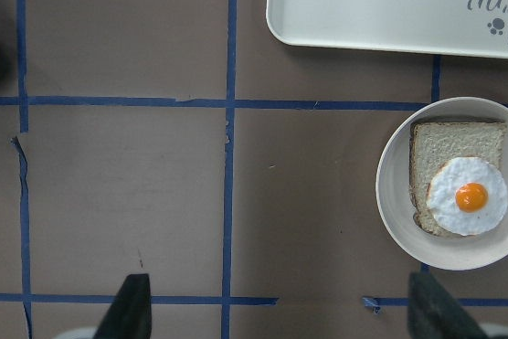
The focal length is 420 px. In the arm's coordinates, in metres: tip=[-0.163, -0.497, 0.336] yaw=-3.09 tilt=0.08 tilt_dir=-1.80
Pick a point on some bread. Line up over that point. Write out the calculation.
Bread: at (438, 142)
Spot straight below the gripper: (249, 172)
Error right in the picture ≈ 0.214 m
Error up in the picture ≈ 0.031 m
Picture right, in the arm's axes = (cos(yaw), sin(yaw)) = (cos(-3.09), sin(-3.09)) = (-0.999, -0.052)
Picture up, in the arm's axes = (-sin(yaw), cos(yaw)) = (0.052, -0.999)
Move = error right · picture right + error up · picture up = 0.214 · (-0.999, -0.052) + 0.031 · (0.052, -0.999) = (-0.212, -0.042) m
Target = tip + move = (-0.163, -0.497) + (-0.212, -0.042) = (-0.375, -0.539) m
Distance to move = √((-0.212)² + (-0.042)²) = 0.216 m
Already lined up (within 0.02 m)? 0.216 ≥ 0.02, so no
